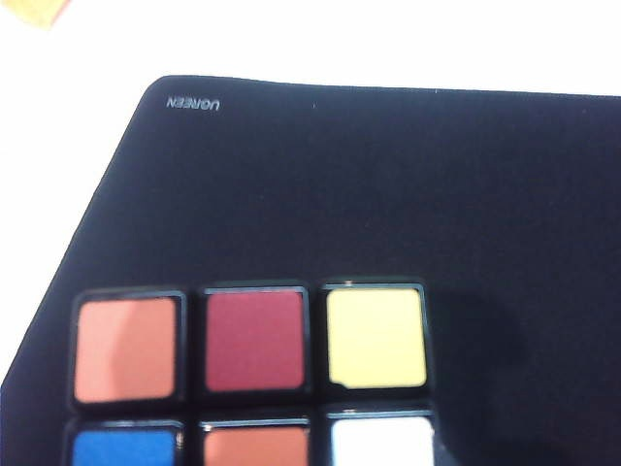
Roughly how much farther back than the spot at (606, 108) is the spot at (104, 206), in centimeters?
Something like 4.4 cm.
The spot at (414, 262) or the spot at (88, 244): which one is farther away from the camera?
That would be the spot at (88, 244).
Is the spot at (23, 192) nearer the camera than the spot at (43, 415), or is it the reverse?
It looks like the spot at (43, 415) is nearer.
